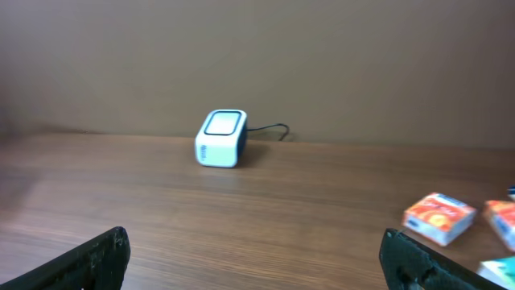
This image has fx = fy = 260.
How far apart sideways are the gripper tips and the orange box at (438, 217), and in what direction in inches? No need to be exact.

right by 9 in

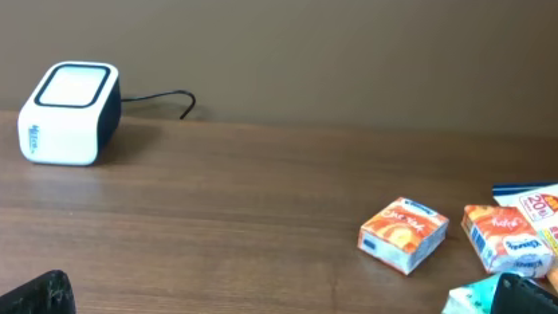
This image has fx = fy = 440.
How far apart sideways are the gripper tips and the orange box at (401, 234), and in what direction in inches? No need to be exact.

right by 4 in

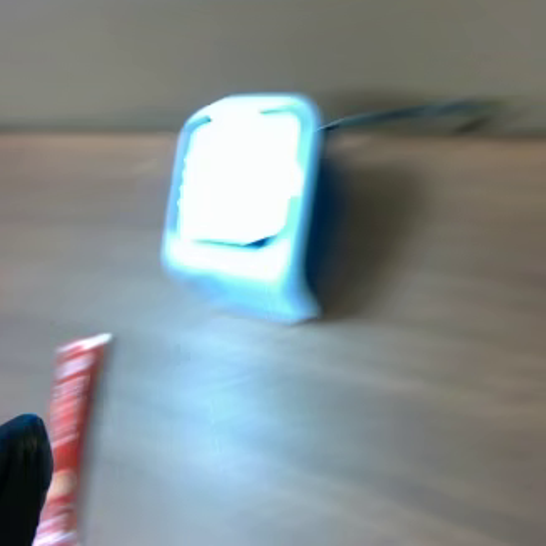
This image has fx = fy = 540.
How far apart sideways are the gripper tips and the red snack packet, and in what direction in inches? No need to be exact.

left by 7 in

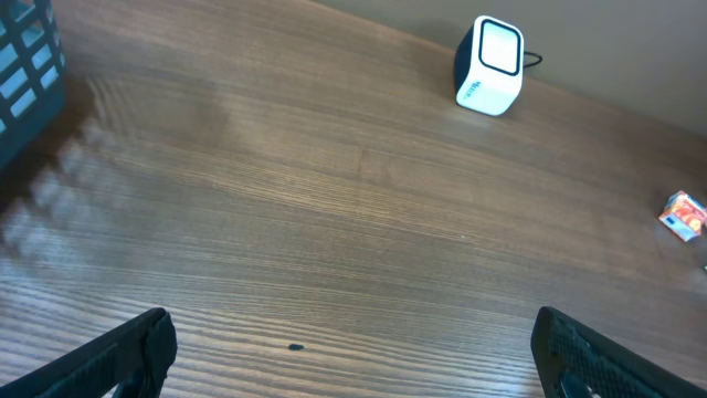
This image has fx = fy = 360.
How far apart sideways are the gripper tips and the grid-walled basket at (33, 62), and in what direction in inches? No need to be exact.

left by 10 in

